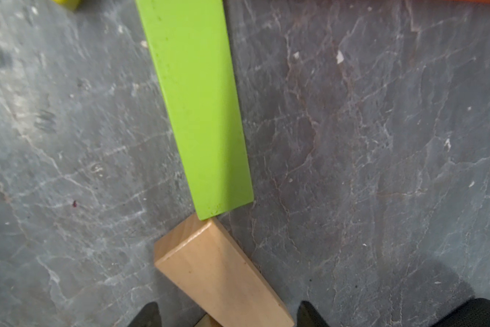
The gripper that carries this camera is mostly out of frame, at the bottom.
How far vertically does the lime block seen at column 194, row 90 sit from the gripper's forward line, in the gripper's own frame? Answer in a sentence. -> Measured in the wrist cam image, the lime block seen at column 194, row 90's vertical distance from the end effector's aim line is 7.6 cm up.
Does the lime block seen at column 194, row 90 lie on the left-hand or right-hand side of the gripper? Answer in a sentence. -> The lateral correction needed for the lime block seen at column 194, row 90 is to the left.
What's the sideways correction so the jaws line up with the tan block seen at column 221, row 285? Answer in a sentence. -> In the left-right direction, the tan block seen at column 221, row 285 is displaced from the claw by 0.4 cm left.
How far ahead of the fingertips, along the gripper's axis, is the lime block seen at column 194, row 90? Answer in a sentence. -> The approach depth from the fingertips to the lime block seen at column 194, row 90 is about 2.3 cm.
